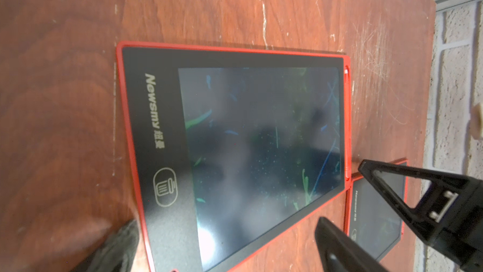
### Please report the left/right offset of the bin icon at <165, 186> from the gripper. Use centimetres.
left by 3.5 cm

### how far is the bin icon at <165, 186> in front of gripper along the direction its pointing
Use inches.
0.4 in

